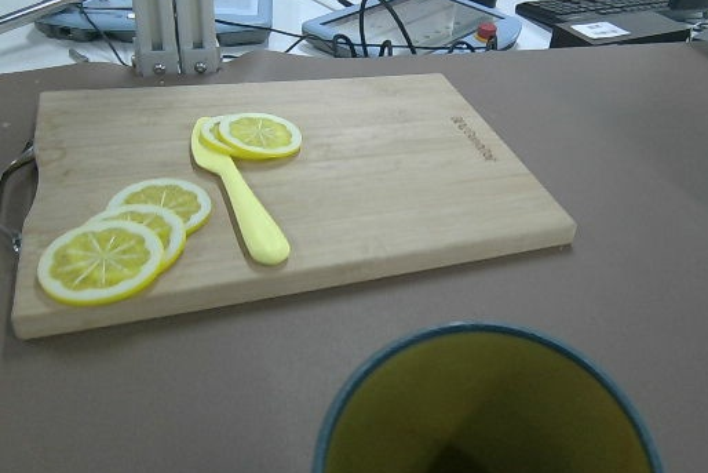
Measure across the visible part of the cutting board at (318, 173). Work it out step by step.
Actual size ≈ 32.2 cm
Edges: (27, 216), (504, 146)
Size in pixels = √((504 − 27)² + (216 − 146)²) = 482 px
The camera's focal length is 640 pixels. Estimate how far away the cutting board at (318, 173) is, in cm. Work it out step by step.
Depth = focal length × actual size ÷ size in pixels = 640 × 32.2 ÷ 482 = 42.8 cm
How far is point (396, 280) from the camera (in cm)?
38.7
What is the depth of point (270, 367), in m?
0.322
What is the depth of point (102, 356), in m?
0.312
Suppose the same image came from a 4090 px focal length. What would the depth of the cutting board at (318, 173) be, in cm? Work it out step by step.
Depth = focal length × actual size ÷ size in pixels = 4090 × 32.2 ÷ 482 = 273.2 cm
